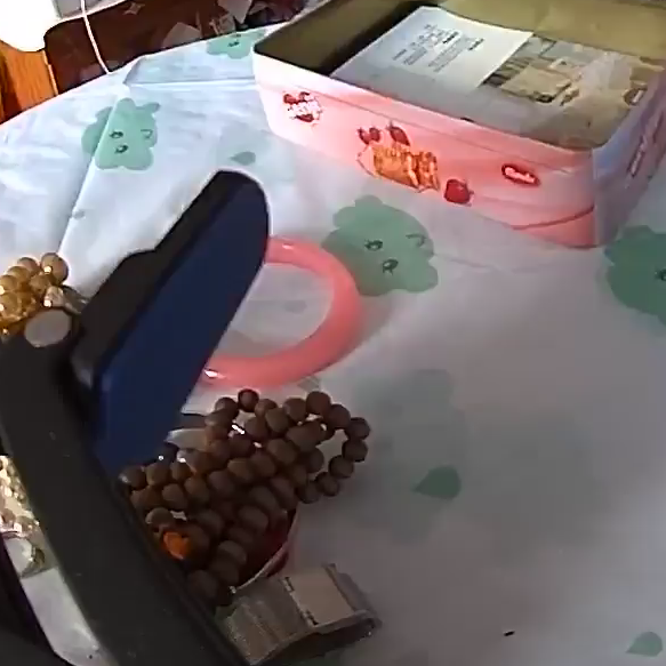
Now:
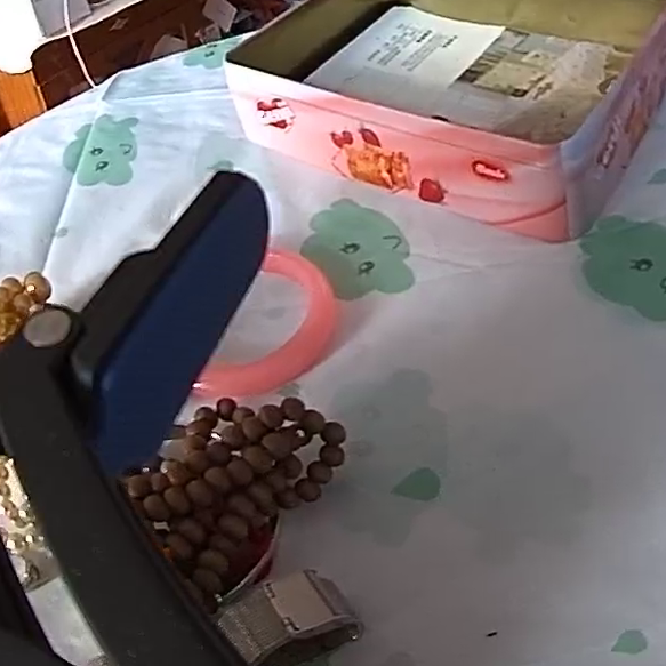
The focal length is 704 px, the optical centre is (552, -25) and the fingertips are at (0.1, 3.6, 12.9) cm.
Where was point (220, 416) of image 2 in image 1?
[241, 407]
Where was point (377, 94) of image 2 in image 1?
[404, 92]
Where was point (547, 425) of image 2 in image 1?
[567, 428]
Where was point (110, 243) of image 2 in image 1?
[127, 228]
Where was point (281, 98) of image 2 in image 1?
[309, 92]
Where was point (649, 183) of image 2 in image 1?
out of view
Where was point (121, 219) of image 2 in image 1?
[140, 205]
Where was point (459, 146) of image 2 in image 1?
[488, 149]
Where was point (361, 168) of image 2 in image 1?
[387, 166]
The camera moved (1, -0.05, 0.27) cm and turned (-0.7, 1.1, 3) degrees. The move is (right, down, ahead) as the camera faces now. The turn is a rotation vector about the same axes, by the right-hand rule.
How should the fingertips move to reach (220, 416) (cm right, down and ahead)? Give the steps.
In image 1: (241, 407)
Lens distortion: too large to triangulate
Depth by eye ≈ 14.6 cm
Right of the camera ≈ -8.9 cm
Down from the camera ≈ 11.9 cm
From the fingertips = (right, down, depth) − fingertips = (-8.9, 11.9, 14.6) − (0.1, 3.6, 12.9) = (-9.0, 8.3, 1.7) cm
If I closed now, would that point be between the fingertips? no
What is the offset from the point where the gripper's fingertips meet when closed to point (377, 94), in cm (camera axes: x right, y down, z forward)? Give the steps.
In image 1: (404, 92)
Lens distortion: too large to triangulate
Depth by eye ≈ 37.1 cm
Right of the camera ≈ -9.5 cm
Down from the camera ≈ 6.4 cm
From the fingertips = (right, down, depth) − fingertips = (-9.5, 6.4, 37.1) − (0.1, 3.6, 12.9) = (-9.6, 2.8, 24.2) cm
If I closed now, would that point be between the fingertips? no
